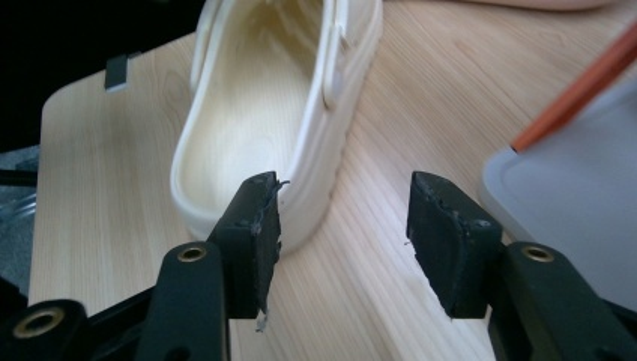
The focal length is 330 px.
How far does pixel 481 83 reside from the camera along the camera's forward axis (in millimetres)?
235

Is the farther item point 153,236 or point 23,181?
point 23,181

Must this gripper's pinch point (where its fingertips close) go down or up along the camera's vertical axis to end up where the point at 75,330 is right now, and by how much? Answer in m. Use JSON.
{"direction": "down", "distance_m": 0.018}

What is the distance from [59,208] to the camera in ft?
0.780

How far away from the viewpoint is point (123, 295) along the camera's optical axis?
0.193 meters

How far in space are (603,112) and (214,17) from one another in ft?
0.795

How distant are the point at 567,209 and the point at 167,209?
9.37 inches

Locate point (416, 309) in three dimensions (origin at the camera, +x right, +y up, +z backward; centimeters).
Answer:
(5.0, -6.5, -16.4)

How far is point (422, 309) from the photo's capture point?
0.536ft

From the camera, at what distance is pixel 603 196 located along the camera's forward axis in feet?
0.560

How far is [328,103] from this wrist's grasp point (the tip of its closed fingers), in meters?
0.080

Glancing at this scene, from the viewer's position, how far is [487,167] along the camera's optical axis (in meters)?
0.186

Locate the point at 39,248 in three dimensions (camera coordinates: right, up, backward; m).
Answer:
(-0.190, -0.047, -0.222)

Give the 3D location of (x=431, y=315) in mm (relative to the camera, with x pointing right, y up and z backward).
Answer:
(57, -67, -161)

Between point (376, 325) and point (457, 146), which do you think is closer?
point (376, 325)

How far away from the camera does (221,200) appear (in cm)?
18.5

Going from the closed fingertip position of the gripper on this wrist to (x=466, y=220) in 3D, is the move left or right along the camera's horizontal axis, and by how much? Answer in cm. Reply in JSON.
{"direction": "right", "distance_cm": 2.4}

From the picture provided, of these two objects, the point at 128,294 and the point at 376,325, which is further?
the point at 128,294

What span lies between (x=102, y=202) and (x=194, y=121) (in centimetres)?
10.9

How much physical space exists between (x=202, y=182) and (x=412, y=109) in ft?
0.494

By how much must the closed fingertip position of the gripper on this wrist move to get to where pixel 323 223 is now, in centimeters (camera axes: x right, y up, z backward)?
(-0.5, -1.9, -8.5)

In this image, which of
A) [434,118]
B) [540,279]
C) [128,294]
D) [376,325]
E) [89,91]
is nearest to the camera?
[540,279]

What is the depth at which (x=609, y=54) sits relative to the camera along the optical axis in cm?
15.2

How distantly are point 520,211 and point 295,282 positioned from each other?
127 millimetres

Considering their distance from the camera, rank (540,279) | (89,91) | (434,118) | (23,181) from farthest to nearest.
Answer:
(23,181) > (89,91) > (434,118) > (540,279)

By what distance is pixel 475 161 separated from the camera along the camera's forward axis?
0.203 meters

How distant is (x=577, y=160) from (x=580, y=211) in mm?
33
